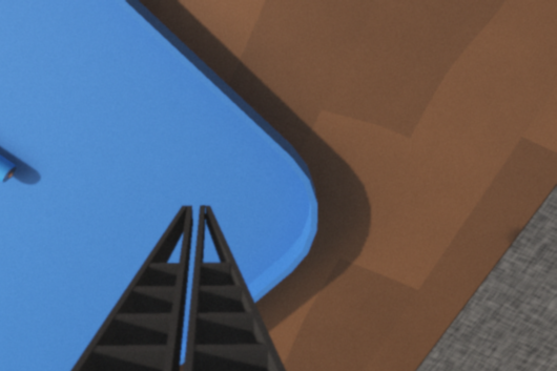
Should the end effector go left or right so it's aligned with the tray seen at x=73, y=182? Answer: Left
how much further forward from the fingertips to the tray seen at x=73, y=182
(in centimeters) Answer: 9.3 cm
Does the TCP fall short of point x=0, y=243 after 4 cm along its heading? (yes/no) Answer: Yes
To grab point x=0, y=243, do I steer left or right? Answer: Left
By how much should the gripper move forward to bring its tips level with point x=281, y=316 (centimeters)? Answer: 7.4 cm
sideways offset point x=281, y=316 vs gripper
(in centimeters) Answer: 3.9 cm to the right
